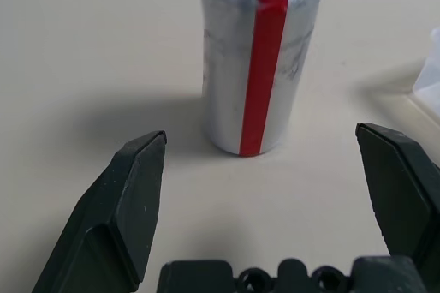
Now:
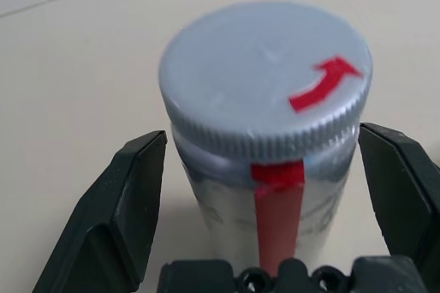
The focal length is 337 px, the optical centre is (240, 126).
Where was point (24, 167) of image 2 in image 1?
[28, 75]
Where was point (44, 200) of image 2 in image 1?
[48, 100]
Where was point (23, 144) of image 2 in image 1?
[25, 57]
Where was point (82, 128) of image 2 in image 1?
[81, 50]
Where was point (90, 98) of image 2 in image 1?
[88, 28]
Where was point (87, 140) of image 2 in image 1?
[87, 59]
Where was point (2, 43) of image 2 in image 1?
out of view
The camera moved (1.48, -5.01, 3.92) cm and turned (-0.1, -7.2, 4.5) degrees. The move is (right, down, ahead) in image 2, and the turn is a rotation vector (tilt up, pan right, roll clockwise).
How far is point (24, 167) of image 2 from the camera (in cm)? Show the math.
Match in image 1: (28, 75)
Lens distortion: small
Corrected for the turn = (28, 75) rotated by (0.1, 7.2, -4.5) degrees = (80, 92)
Shift in y = 92 − 167 = -75 px
Pixels from centre = 92 − 126 = -34 px
Depth = (focal length × move down − pixels from centre × move ahead) / shift = (337 × (-5.01) − (-34) × 3.92) / (-75) = (-1688.37 − (-133.28)) / (-75) = -1555.09 / (-75) = 20.7 cm
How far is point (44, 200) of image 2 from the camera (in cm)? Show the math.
Match in image 1: (48, 100)
Lens distortion: small
Corrected for the turn = (48, 100) rotated by (0.1, 7.2, -4.5) degrees = (99, 114)
Shift in y = 114 − 200 = -86 px
Pixels from centre = 114 − 126 = -12 px
Depth = (focal length × move down − pixels from centre × move ahead) / shift = (337 × (-5.01) − (-12) × 3.92) / (-86) = (-1688.37 − (-47.04)) / (-86) = -1641.33 / (-86) = 19.1 cm
